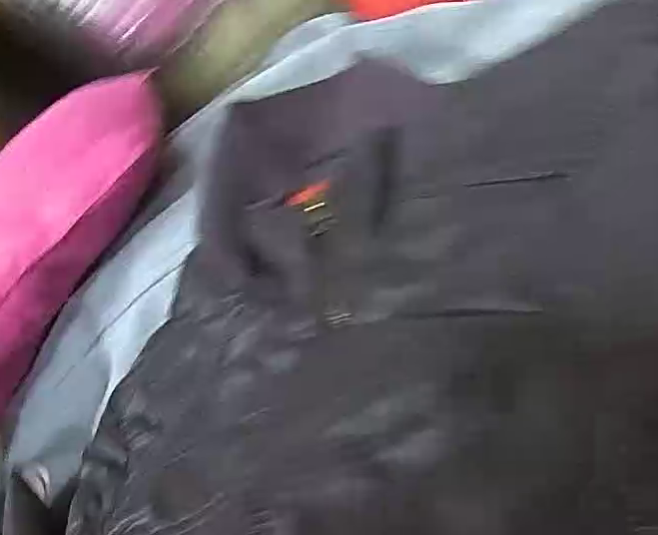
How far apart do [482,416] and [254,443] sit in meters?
0.124

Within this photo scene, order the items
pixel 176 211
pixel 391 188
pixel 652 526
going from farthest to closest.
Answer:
pixel 176 211, pixel 391 188, pixel 652 526

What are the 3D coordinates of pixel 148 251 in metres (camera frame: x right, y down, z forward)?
(-0.133, -0.015, 0.446)

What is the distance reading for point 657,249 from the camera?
0.537 ft

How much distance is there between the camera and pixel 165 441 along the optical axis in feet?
1.090

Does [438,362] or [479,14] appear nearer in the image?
[438,362]

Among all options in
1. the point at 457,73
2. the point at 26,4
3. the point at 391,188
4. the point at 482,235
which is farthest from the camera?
the point at 26,4

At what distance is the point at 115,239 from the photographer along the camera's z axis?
1.533ft

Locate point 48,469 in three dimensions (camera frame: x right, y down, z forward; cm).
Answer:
(-26.3, 17.8, 50.9)

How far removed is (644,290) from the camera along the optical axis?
16.0 cm

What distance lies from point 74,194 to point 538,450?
0.352 metres

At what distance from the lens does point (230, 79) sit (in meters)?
0.874

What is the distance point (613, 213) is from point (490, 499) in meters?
0.098

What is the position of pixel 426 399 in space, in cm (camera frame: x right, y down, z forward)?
(3.4, 4.5, 20.7)

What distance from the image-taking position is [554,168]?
21.6 centimetres

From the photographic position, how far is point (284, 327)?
0.980ft

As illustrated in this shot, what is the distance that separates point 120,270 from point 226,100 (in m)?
0.154

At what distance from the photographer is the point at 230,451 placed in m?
0.281

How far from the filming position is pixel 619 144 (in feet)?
0.639

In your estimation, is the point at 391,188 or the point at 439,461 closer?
the point at 439,461

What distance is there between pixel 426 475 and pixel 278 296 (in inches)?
5.73

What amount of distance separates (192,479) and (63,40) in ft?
2.460

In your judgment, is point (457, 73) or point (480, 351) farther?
point (457, 73)
